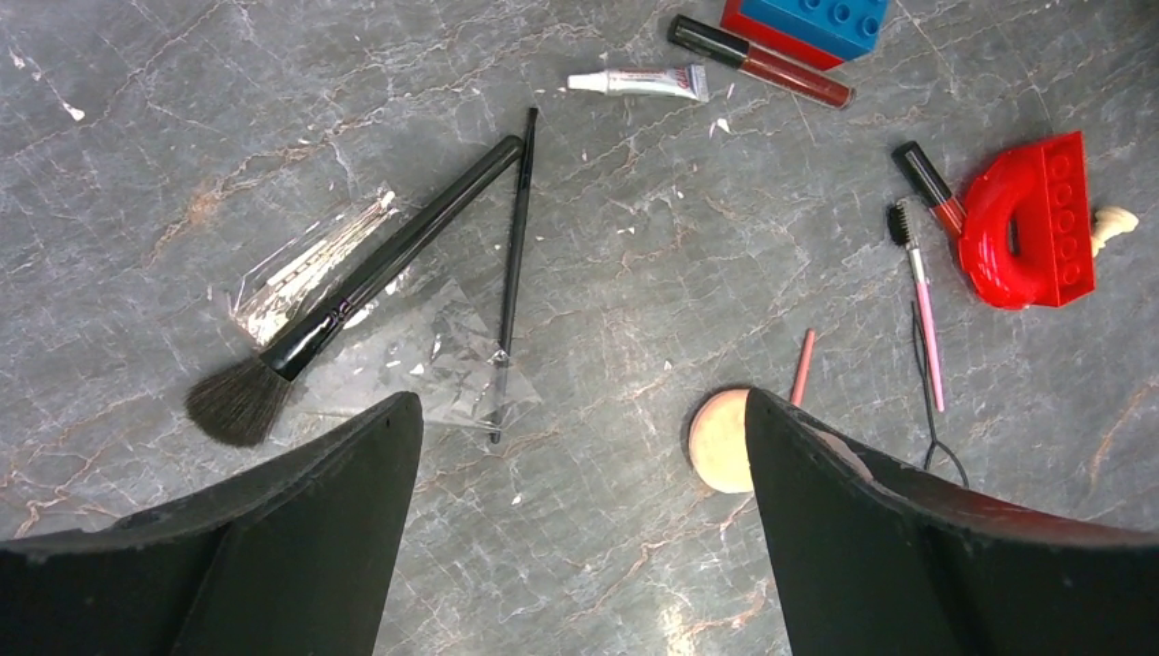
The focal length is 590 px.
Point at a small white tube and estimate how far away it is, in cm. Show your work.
Position in the image: (678, 82)
Edges: (567, 83), (705, 83)
Apparent size = 705 - 567 = 138 px
Actual size ≈ 7.0 cm
Distance = focal length · actual size / apparent size = 590 · 7.0 / 138 = 29.9 cm
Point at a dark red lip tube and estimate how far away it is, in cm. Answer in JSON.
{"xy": [910, 160], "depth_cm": 32.1}
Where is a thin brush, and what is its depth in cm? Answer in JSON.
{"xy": [895, 219], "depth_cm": 33.3}
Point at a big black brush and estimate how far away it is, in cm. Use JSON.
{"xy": [235, 402], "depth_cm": 25.4}
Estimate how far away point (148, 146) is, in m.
0.25
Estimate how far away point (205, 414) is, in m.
0.25
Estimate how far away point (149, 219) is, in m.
0.25
